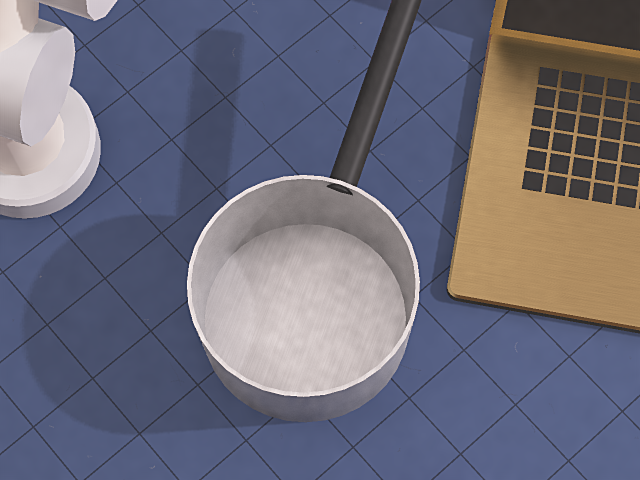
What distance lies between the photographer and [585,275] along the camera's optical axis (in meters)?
1.13

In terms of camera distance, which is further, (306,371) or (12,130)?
(306,371)

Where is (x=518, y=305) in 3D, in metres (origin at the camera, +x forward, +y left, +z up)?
(1.125, -0.156, -0.051)

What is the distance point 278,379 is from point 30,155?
25.9cm

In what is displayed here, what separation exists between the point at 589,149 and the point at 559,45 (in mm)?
97

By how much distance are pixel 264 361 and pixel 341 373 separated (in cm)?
6.1

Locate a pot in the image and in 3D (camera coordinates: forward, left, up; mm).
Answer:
[311, 274], at (1143, 7, -28)

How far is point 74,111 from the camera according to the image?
3.801 feet

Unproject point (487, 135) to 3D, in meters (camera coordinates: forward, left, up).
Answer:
(1.174, -0.137, 0.086)

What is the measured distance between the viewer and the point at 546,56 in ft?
3.93

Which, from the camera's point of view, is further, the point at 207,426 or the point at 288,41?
the point at 288,41

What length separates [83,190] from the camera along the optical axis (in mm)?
1167

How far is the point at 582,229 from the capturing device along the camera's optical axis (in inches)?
45.12

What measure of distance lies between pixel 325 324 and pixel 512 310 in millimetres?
148

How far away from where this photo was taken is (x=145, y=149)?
3.888 ft

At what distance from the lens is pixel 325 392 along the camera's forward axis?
101.7 cm

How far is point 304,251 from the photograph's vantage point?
3.772 ft

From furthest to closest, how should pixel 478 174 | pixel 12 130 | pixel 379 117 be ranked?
pixel 478 174 → pixel 379 117 → pixel 12 130
